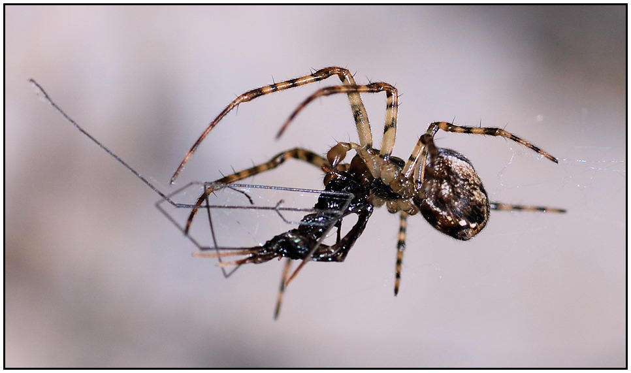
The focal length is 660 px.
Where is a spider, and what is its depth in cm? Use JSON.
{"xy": [367, 181], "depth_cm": 2.9}
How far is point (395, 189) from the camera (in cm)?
2.8
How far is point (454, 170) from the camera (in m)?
0.028
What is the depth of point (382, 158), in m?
0.029
